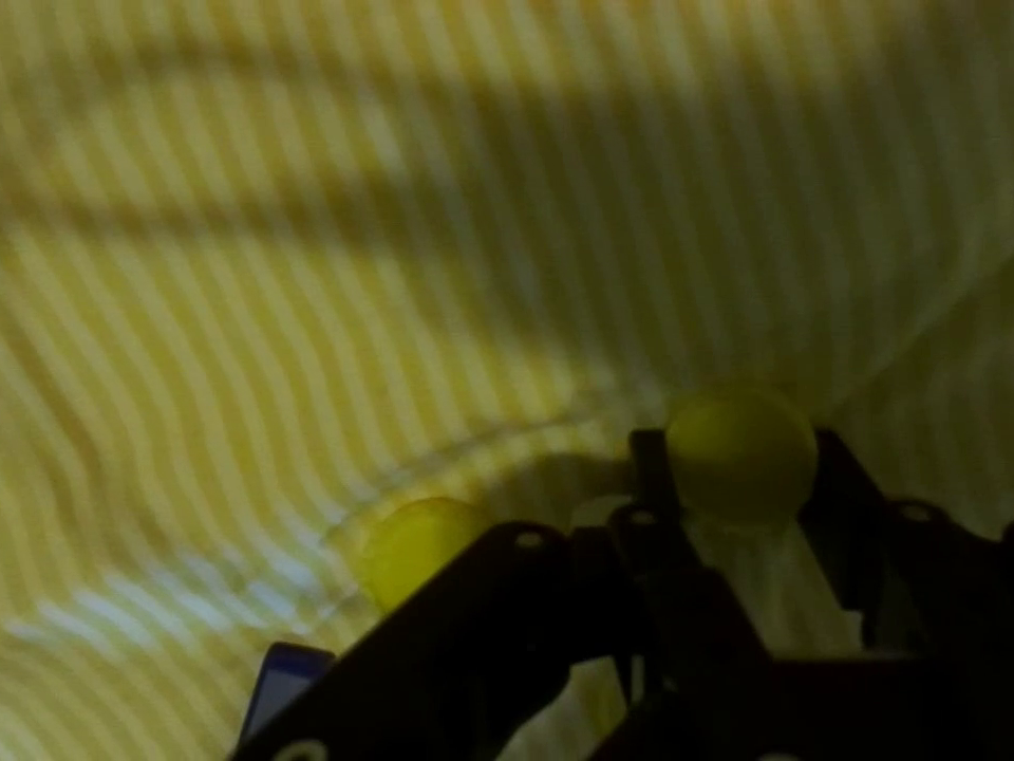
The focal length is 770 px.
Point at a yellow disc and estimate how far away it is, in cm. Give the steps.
Pixel: (737, 431)
Endpoints: (669, 463), (817, 451)
Size in pixels = √((817 - 669)² + (463 - 451)²) = 148 px
Physical size ≈ 2.9 cm
Depth = focal length × physical size / size in pixels = 770 × 2.9 / 148 = 15.1 cm
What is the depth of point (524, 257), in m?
0.15
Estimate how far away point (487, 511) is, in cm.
16.6
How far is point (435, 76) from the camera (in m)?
0.14
